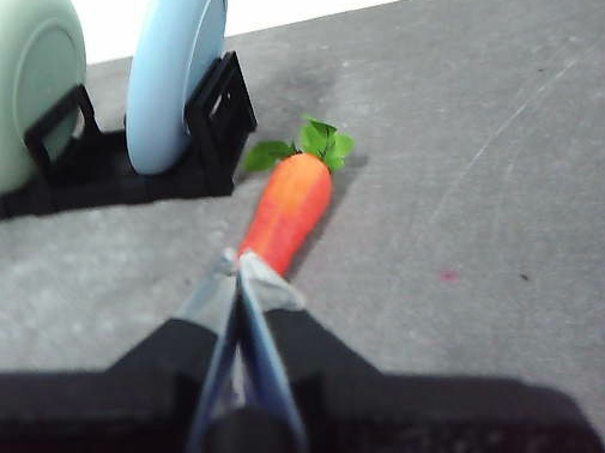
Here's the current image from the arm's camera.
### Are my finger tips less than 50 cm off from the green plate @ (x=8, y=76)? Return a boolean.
True

